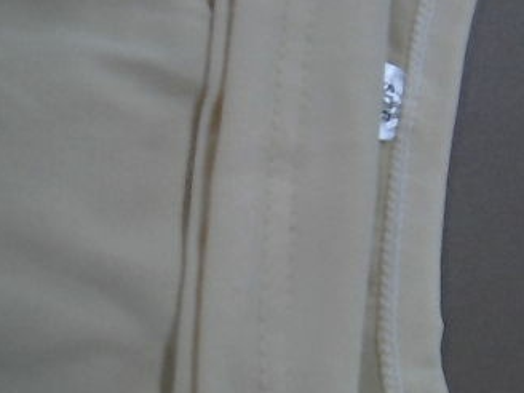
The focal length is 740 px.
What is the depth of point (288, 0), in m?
0.181
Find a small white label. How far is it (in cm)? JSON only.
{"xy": [392, 74], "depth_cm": 18.7}
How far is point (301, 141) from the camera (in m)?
0.177
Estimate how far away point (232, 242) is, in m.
0.170
